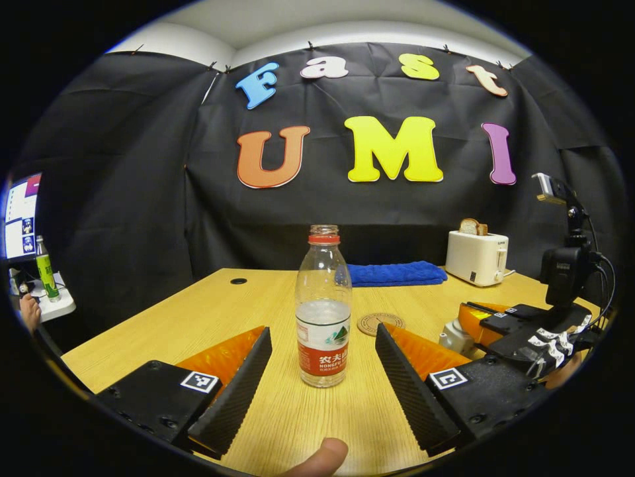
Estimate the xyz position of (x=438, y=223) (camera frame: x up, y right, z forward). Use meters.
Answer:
(0.058, 0.407, 0.623)

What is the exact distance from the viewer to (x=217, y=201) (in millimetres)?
731

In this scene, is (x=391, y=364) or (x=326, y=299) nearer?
(x=391, y=364)

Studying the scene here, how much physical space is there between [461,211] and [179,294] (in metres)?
0.93

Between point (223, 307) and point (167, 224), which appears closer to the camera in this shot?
point (223, 307)

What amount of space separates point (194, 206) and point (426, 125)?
3.174 feet

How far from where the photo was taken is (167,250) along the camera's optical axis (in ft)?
2.16

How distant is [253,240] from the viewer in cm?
74.5

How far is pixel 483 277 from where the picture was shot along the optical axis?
43.3 cm

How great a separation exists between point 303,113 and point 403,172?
0.46m

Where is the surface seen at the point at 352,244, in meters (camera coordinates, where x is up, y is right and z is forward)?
(-0.021, 0.116, 0.692)

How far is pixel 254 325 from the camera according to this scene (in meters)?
0.34

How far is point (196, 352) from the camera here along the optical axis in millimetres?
239

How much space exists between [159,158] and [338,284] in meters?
0.87

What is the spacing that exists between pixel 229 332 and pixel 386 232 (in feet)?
1.84

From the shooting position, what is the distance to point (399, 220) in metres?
0.65

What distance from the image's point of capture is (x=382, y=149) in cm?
63.5

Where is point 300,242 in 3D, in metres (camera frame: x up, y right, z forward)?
(-0.017, -0.058, 0.722)

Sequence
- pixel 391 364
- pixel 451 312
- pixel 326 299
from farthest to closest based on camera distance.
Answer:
pixel 451 312 → pixel 326 299 → pixel 391 364

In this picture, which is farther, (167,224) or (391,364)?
(167,224)

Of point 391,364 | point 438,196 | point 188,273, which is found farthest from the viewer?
point 188,273

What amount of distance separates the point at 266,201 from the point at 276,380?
2.086ft

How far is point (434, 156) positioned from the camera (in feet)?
1.98
